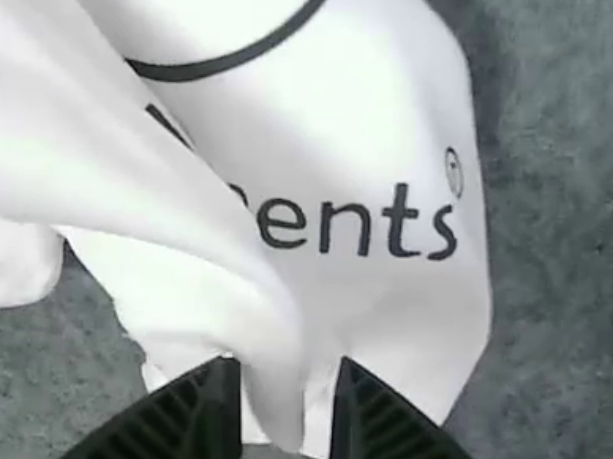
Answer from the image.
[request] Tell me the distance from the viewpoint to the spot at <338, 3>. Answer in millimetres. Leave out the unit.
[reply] 157
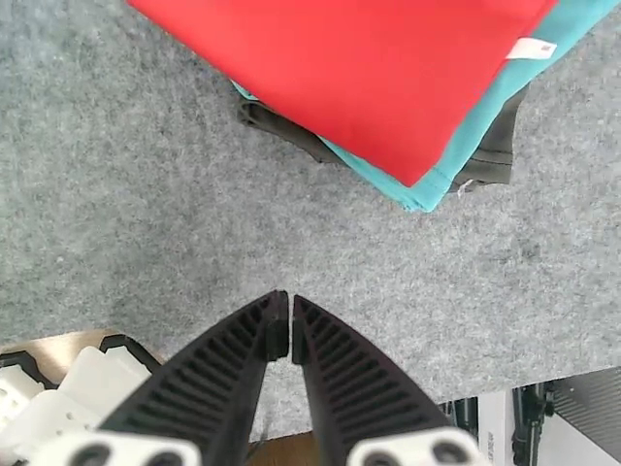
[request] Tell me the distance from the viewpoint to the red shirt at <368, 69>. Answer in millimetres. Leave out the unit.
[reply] 171
